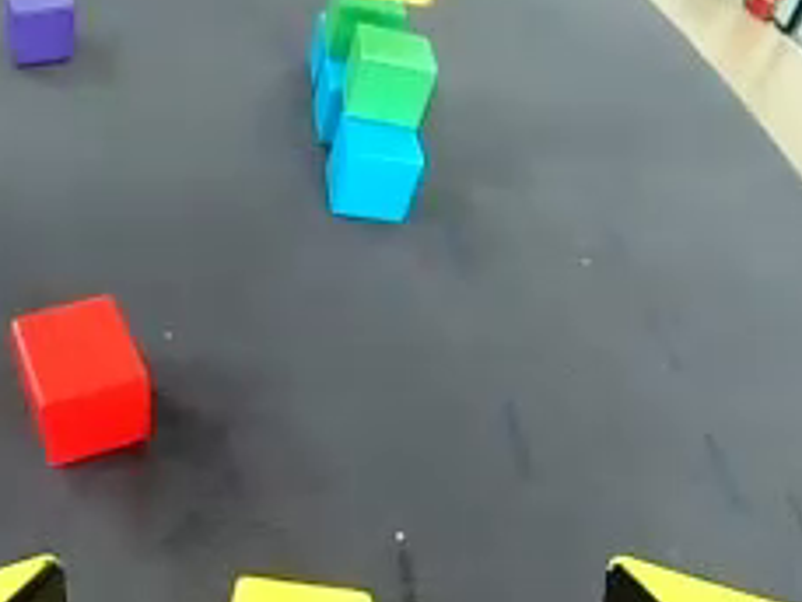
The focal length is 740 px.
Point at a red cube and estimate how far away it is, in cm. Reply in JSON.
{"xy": [78, 355], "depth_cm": 17.9}
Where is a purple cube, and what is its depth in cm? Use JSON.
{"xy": [40, 12], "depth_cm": 30.0}
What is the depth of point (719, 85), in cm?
51.0
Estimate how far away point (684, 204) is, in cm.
36.3
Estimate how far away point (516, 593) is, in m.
0.194
